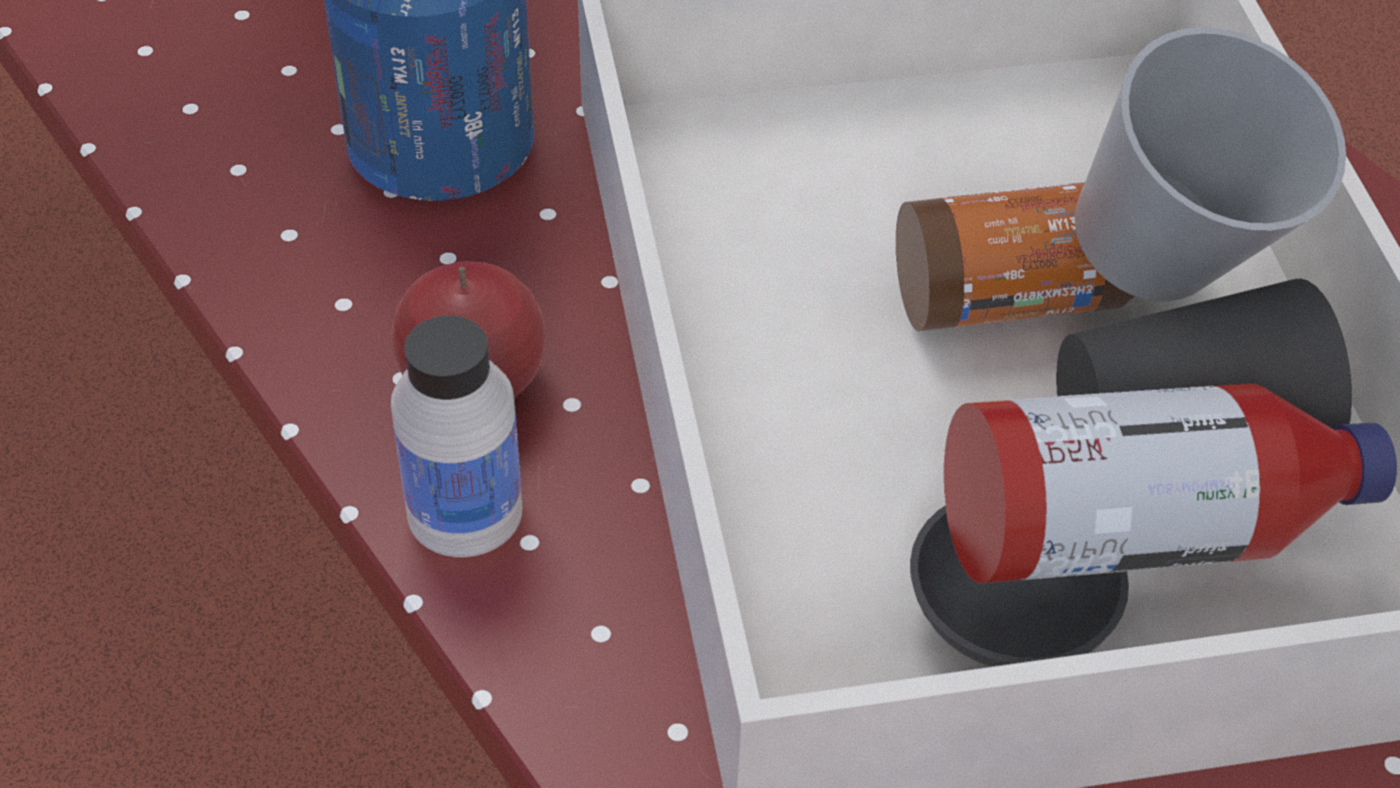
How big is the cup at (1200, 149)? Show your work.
Physical size ≈ 10.8 cm
Edge pixels: (1076, 230), (1311, 78)
Size in pixels = √((1311 - 1076)² + (230 - 78)²) = 280 px
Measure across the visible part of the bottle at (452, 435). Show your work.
Physical size ≈ 4.4 cm
Edge pixels: (396, 443), (515, 428)
Size in pixels = √((515 - 396)² + (443 - 428)²) = 120 px
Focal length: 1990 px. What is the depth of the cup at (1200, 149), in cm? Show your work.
Distance from the camera = focal length × physical size / size in pixels = 1990 × 10.8 / 280 = 76.8 cm
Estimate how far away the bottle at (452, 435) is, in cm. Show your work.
Distance from the camera = focal length × physical size / size in pixels = 1990 × 4.4 / 120 = 73.0 cm
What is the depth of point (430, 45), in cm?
83.9
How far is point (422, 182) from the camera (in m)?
0.896
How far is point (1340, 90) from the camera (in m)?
2.021
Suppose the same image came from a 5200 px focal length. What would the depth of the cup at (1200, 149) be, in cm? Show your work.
Distance from the camera = focal length × physical size / size in pixels = 5200 × 10.8 / 280 = 200.6 cm
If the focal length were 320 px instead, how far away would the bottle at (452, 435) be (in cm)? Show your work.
Distance from the camera = focal length × physical size / size in pixels = 320 × 4.4 / 120 = 11.7 cm
